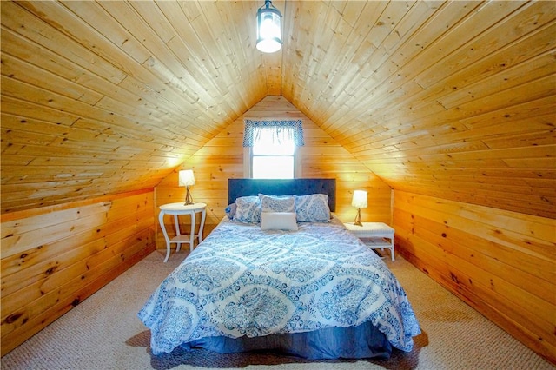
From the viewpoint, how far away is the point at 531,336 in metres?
1.80

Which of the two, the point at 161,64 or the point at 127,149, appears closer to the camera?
the point at 161,64

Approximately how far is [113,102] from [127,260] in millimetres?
2396

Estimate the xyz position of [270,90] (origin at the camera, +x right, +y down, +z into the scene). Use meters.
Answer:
(-0.10, -1.33, 3.60)

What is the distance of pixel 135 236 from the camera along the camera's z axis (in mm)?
3412

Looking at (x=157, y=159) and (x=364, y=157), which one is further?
(x=364, y=157)

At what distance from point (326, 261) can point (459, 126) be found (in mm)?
1223

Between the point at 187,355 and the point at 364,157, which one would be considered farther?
the point at 364,157

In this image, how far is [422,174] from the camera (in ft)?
8.43

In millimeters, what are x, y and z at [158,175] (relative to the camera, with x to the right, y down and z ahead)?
(-1658, -127, 3545)

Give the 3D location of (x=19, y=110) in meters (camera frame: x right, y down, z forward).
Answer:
(-1.16, -0.33, 1.14)

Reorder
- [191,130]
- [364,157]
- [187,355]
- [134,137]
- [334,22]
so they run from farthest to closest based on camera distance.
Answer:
1. [364,157]
2. [191,130]
3. [134,137]
4. [187,355]
5. [334,22]

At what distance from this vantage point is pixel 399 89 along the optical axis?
64.8 inches

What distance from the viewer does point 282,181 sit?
3775 mm

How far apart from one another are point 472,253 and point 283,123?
2730 mm

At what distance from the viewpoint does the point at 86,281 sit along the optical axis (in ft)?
8.16

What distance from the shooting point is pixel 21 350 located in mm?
1761

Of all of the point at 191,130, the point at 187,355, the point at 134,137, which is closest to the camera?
the point at 187,355

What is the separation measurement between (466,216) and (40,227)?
371 centimetres

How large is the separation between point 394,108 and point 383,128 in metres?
0.46

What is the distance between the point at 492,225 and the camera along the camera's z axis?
2.16 meters

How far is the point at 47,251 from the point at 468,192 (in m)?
3.58

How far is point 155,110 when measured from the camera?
1.92m
